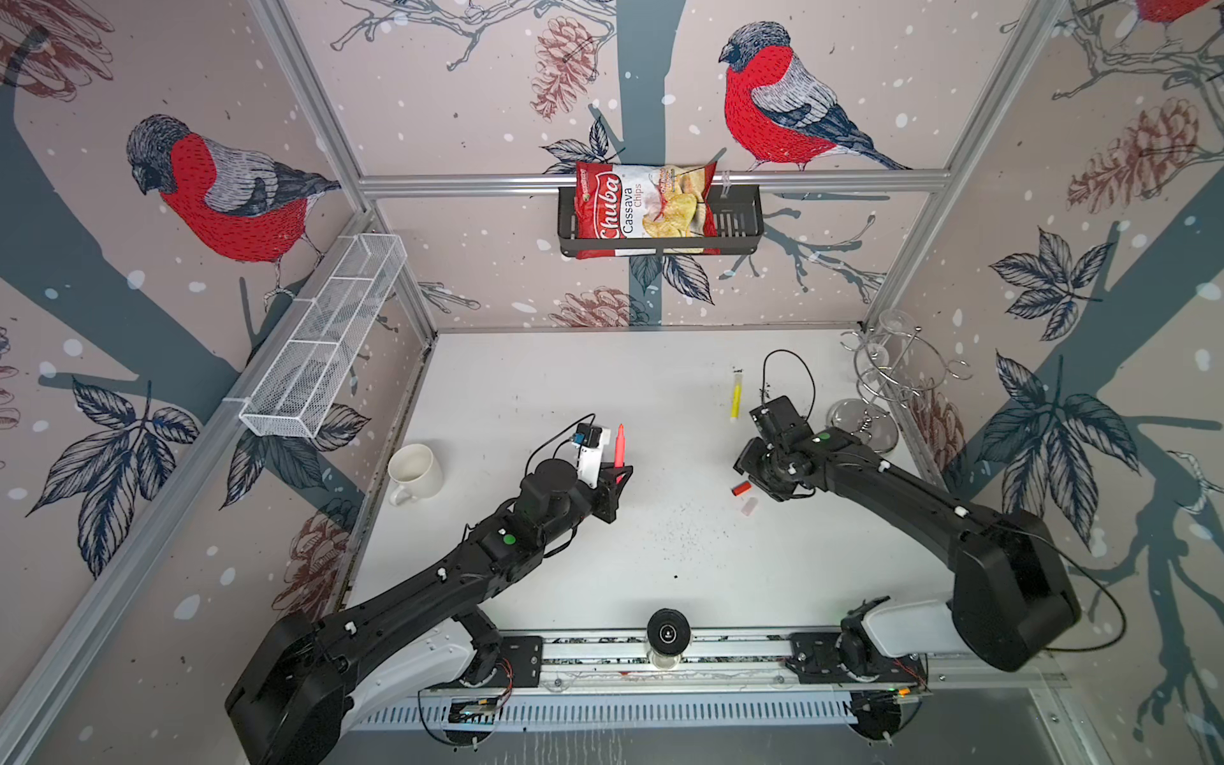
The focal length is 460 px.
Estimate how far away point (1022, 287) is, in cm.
77.3
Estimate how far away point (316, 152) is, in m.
0.862
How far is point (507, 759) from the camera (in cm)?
67.0
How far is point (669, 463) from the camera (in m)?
0.983
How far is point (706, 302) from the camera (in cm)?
123.1
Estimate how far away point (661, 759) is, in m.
0.677
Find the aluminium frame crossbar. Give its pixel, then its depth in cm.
(368, 183), 93.7 cm
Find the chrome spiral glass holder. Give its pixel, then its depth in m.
(899, 367), 1.152 m
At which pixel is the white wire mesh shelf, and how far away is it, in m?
(291, 400), 0.707 m
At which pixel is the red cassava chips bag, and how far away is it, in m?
(614, 200), 0.891 m
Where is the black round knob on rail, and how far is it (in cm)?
(668, 631), 67.2 cm
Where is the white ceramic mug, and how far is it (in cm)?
(415, 471), 89.4 cm
